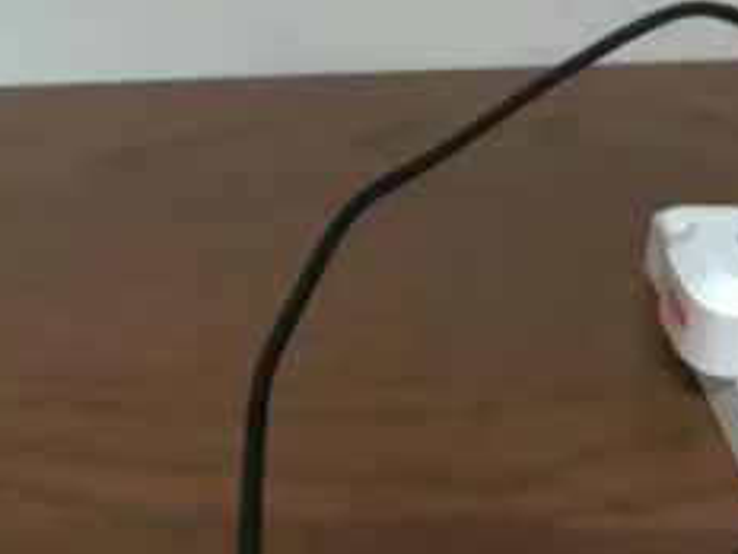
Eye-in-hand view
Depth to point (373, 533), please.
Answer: approximately 319mm
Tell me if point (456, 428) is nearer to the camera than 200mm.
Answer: no
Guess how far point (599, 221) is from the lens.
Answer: approximately 463mm
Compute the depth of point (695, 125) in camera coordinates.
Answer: approximately 536mm
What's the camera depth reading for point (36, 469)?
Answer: approximately 340mm
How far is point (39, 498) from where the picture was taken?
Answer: approximately 329mm
